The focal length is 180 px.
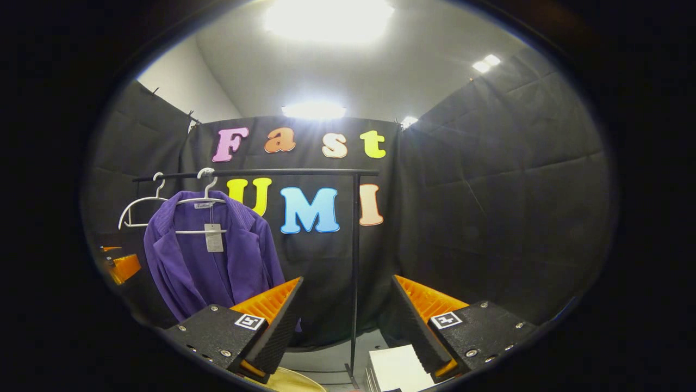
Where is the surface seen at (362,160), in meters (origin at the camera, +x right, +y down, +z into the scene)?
(0.088, -0.318, 1.186)

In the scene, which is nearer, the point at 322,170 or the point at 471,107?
the point at 322,170

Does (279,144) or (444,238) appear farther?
(279,144)

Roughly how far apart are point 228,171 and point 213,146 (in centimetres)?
104.7

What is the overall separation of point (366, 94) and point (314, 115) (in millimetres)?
1614

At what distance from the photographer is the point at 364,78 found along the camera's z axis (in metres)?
1.902

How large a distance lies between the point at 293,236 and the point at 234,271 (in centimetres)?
61.9

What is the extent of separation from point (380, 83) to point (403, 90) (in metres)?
0.386

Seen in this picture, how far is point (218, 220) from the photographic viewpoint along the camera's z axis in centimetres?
33.6

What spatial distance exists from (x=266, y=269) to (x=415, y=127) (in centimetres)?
127.9

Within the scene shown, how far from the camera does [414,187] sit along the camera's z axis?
1062mm

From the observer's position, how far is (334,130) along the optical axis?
3.993 feet

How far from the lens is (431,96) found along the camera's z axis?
84.00 inches

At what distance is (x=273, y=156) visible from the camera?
1085 millimetres

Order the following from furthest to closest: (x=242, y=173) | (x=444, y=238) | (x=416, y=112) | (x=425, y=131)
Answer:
(x=416, y=112) > (x=425, y=131) > (x=444, y=238) > (x=242, y=173)

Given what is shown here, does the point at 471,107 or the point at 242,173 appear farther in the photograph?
the point at 471,107

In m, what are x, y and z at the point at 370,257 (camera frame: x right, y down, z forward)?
(0.129, 0.412, 1.051)

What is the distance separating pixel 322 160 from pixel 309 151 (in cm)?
12.4

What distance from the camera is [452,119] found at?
73.7 centimetres

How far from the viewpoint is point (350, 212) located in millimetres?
1066

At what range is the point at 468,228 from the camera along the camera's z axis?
2.036 feet

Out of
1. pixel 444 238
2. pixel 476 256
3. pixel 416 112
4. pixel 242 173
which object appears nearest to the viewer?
pixel 242 173

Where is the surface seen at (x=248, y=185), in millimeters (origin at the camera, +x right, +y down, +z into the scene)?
(-661, -107, 996)
